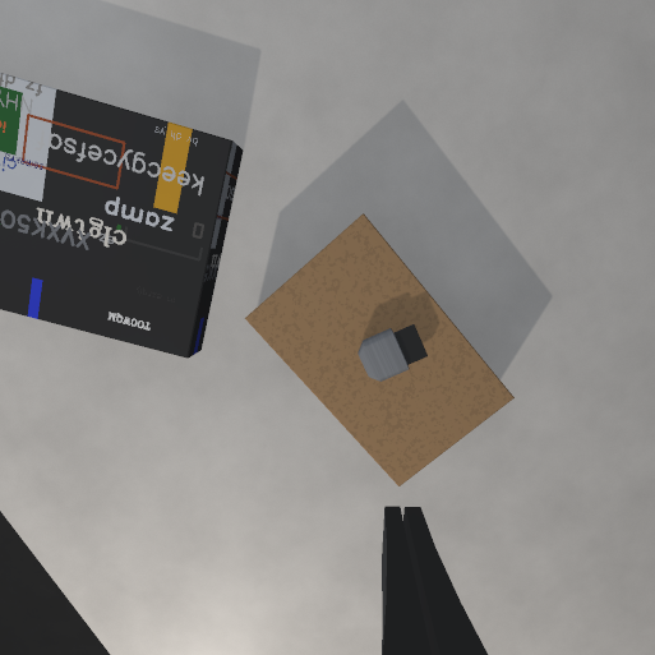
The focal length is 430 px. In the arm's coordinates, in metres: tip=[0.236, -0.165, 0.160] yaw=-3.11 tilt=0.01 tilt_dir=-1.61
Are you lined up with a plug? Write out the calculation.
Plug: pixel (391, 353)
Where the gripper would land: (373, 369)
Error right in the picture ≈ 0.010 m
Error up in the picture ≈ 0.011 m
Picture right, in the arm's axes = (cos(yaw), sin(yaw)) = (cos(-3.11), sin(-3.11)) = (-1.000, -0.032)
Picture up, in the arm's axes = (-sin(yaw), cos(yaw)) = (0.032, -1.000)
Move = error right × picture right + error up × picture up = 0.010 × (-1.000, -0.032) + 0.011 × (0.032, -1.000) = (-0.010, -0.011) m
Target = tip + move = (0.236, -0.165) + (-0.010, -0.011) = (0.226, -0.176) m
Distance to move = √((-0.010)² + (-0.011)²) = 0.015 m
Lined up (within 0.02 m)? 0.015 < 0.02, so yes
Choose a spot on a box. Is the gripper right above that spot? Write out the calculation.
Box: pixel (360, 309)
Where the gripper would land: (373, 369)
Error right in the picture ≈ -0.010 m
Error up in the picture ≈ 0.036 m
Picture right, in the arm's axes = (cos(yaw), sin(yaw)) = (cos(-3.11), sin(-3.11)) = (-1.000, -0.032)
Picture up, in the arm's axes = (-sin(yaw), cos(yaw)) = (0.032, -1.000)
Move = error right × picture right + error up × picture up = -0.010 × (-1.000, -0.032) + 0.036 × (0.032, -1.000) = (0.011, -0.036) m
Target = tip + move = (0.236, -0.165) + (0.011, -0.036) = (0.247, -0.201) m
Distance to move = √(0.011² + (-0.036)²) = 0.038 m
Lined up (within 0.02 m)? 0.038 ≥ 0.02, so no
